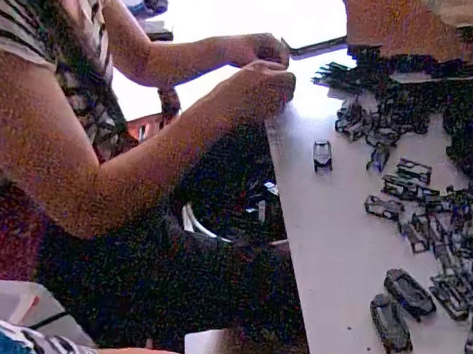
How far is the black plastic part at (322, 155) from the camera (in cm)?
52.5
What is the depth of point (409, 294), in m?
0.369
